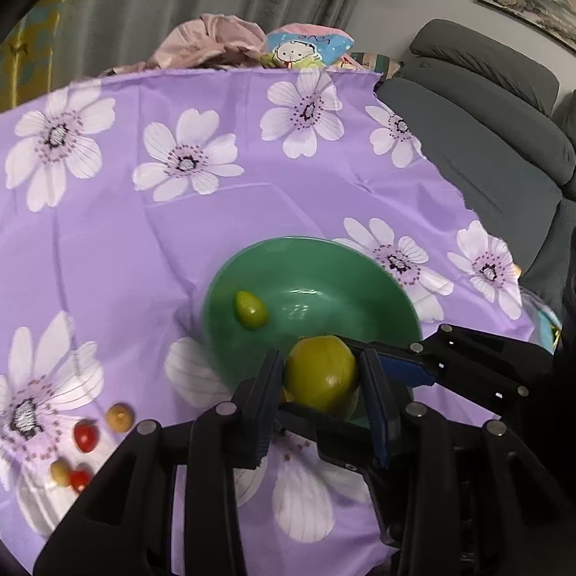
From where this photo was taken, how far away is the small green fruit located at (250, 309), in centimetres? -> 27.6
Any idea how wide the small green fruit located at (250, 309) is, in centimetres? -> 3.3
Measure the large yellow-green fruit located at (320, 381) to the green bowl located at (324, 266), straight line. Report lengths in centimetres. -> 22.6
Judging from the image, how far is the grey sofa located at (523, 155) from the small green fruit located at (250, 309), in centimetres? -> 87.1
